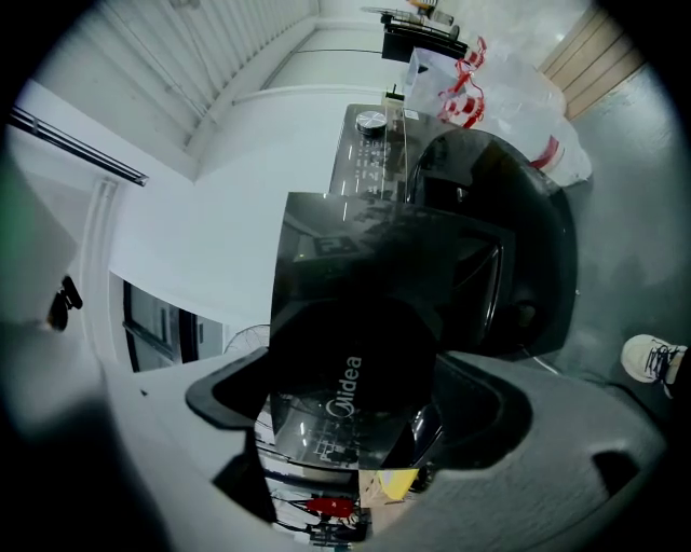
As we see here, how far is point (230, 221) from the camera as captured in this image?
3.617 ft

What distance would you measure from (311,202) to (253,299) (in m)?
1.215

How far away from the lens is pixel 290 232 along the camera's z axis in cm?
9.5

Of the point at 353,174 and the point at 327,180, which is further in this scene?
the point at 327,180

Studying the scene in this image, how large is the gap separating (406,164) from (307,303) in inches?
13.28

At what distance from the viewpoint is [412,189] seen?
10.54 inches

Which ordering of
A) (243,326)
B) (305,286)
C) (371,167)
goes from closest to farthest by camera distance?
1. (305,286)
2. (371,167)
3. (243,326)

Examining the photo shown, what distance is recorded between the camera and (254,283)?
109.0cm

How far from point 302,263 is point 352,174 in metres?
0.270

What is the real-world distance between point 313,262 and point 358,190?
24.3 cm

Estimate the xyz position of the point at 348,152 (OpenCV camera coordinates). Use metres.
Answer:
(0.002, -0.248, 0.291)

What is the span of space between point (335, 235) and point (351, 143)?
320mm

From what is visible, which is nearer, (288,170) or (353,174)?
(353,174)

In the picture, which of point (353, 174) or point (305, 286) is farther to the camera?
point (353, 174)

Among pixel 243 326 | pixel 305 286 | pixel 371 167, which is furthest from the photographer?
pixel 243 326

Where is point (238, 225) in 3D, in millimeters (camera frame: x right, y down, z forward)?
(-843, -365, 1101)

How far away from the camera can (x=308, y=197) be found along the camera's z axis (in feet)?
0.314

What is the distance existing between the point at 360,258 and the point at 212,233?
1.536 metres

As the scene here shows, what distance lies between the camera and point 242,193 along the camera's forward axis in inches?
43.74

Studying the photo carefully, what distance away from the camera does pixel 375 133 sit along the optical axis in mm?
288

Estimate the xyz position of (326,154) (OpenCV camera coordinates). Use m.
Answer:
(-0.163, -0.941, 1.126)

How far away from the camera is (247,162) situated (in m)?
1.125

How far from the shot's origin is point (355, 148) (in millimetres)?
291
